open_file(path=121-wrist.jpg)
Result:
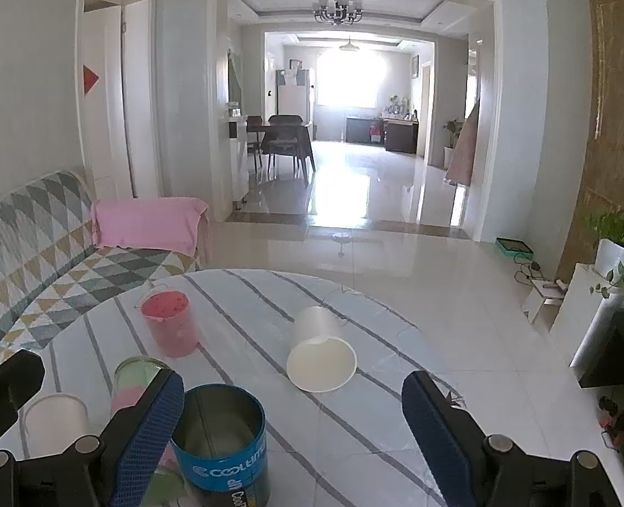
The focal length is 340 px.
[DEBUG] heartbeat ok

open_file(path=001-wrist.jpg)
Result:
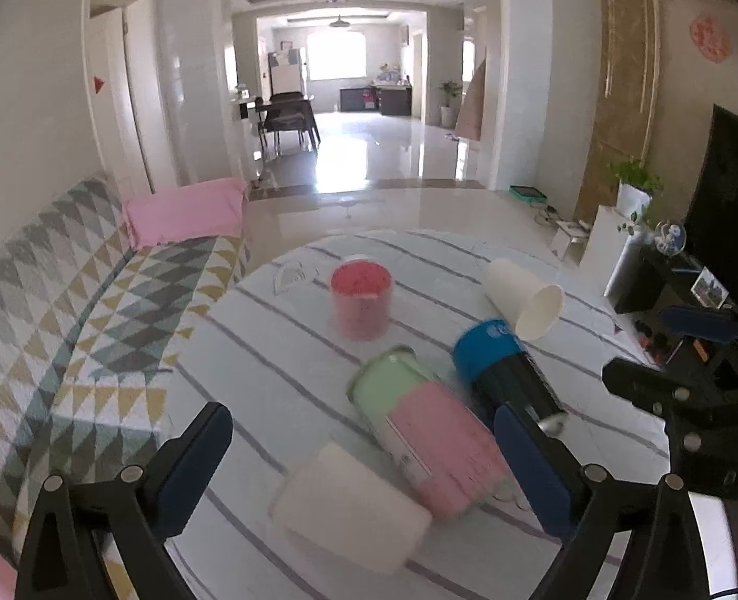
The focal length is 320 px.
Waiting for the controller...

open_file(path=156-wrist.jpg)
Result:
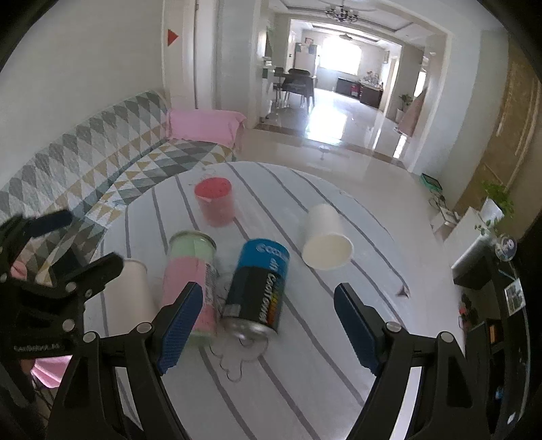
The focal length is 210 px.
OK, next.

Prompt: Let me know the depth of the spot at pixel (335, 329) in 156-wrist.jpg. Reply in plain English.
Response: Its depth is about 0.24 m.

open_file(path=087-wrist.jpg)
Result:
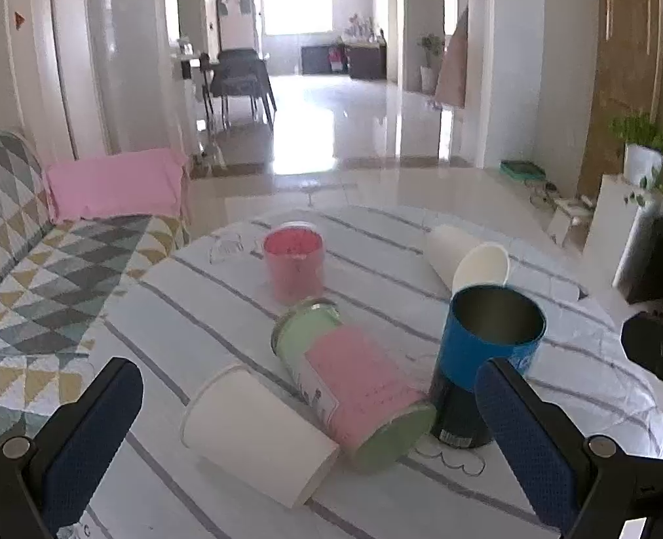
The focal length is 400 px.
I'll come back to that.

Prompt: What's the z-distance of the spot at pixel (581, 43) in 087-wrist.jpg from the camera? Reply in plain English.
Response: Close to 1.88 m.

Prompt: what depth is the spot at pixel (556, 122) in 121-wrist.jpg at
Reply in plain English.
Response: Approximately 1.97 m.

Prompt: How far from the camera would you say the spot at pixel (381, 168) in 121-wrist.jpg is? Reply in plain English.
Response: The depth is 4.64 m.

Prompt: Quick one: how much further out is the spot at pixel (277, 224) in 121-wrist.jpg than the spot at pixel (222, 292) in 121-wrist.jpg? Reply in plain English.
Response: by 2.31 m

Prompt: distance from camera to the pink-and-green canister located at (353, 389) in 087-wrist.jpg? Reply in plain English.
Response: The camera is 0.25 m from the pink-and-green canister located at (353, 389) in 087-wrist.jpg.

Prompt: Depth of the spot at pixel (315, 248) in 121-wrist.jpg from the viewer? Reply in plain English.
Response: About 2.42 m from the camera.

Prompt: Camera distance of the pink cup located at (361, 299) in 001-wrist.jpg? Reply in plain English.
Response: 0.29 m from the camera.

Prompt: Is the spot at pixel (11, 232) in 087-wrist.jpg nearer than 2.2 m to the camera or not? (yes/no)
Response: yes

